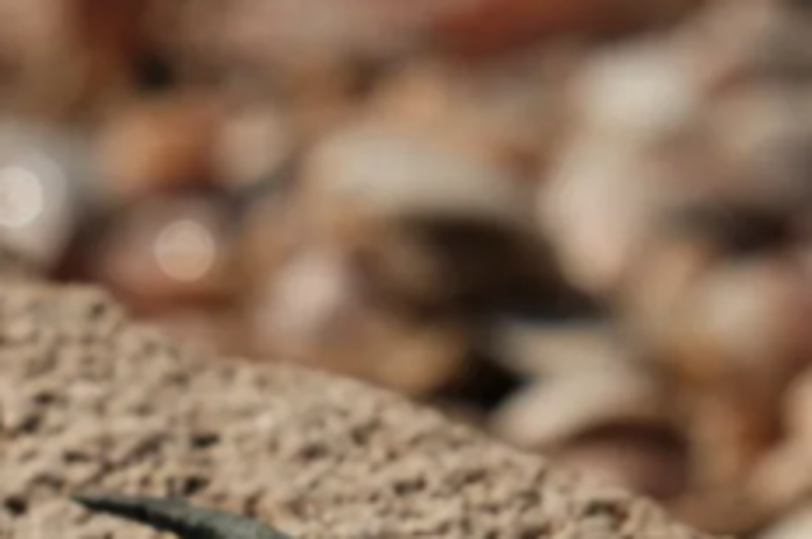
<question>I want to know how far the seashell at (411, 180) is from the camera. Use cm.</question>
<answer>33.7 cm</answer>
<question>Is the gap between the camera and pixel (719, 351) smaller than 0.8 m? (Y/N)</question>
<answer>Y</answer>
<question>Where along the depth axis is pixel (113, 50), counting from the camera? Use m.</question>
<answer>0.386 m</answer>
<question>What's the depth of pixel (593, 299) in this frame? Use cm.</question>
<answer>34.2 cm</answer>
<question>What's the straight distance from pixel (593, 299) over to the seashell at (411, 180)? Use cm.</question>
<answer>1.8 cm</answer>
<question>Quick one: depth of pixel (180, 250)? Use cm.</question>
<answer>35.0 cm</answer>
